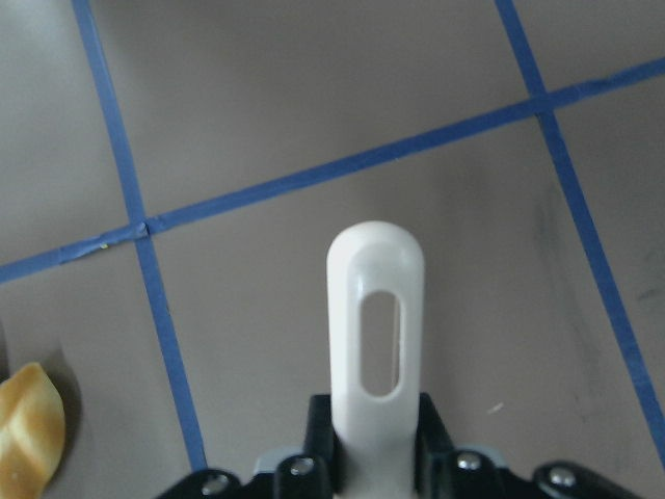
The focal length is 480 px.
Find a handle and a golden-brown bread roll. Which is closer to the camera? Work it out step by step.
Handle: at (375, 257), depth: about 12.6 cm
Golden-brown bread roll: at (31, 402), depth: about 26.4 cm
Comparison: 12.6 < 26.4
Closer to the camera: handle
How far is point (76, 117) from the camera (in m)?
0.290
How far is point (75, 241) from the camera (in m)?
0.282
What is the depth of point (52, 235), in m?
0.283
